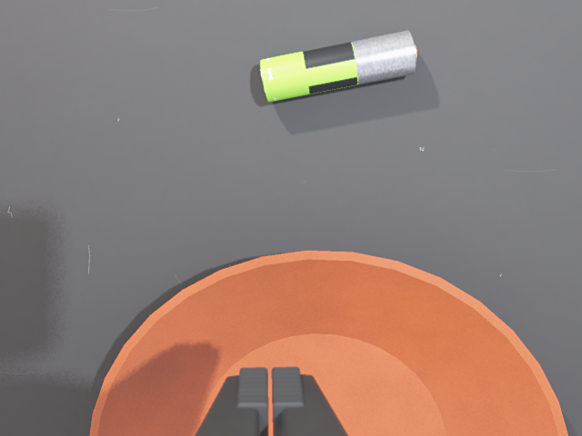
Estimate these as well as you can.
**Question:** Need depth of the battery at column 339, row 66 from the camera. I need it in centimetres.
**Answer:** Around 18.8 centimetres.

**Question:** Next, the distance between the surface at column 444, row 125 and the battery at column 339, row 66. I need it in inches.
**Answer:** Around 1.8 inches.

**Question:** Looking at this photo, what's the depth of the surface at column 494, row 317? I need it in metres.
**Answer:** Around 0.192 metres.

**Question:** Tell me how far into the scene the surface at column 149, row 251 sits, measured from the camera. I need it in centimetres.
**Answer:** Around 21.6 centimetres.

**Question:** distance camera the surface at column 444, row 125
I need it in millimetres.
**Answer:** Around 204 millimetres.

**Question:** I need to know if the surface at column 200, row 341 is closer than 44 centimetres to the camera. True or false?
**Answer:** True.

